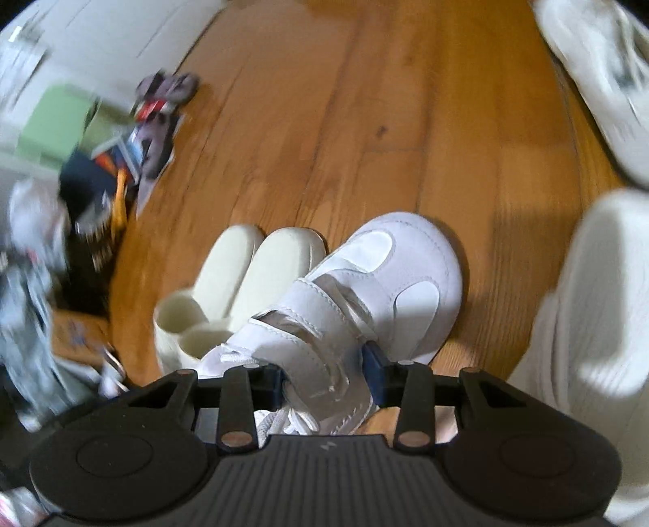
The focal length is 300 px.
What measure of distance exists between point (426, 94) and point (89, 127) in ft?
3.55

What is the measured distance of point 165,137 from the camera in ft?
2.43

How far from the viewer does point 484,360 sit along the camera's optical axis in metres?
0.20

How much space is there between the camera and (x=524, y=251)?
0.20 meters

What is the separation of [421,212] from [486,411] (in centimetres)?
22.1

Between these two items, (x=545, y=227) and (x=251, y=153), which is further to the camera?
(x=251, y=153)

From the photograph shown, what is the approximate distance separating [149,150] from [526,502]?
1.02m

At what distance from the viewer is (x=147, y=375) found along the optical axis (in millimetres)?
558

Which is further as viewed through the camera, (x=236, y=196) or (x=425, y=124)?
(x=236, y=196)

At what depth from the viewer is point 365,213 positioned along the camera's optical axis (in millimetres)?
295

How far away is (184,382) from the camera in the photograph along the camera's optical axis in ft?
0.25

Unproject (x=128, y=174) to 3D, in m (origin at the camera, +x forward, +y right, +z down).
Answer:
(0.821, -0.667, -0.356)

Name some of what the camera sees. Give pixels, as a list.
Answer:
- white strap sneaker (365, 292)

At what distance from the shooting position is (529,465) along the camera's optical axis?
42 mm

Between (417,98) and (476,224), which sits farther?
(417,98)

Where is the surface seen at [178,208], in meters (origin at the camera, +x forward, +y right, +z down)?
(0.602, -0.326, -0.157)

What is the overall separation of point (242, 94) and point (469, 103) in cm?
50.9

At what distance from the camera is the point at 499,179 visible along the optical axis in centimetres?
21.8
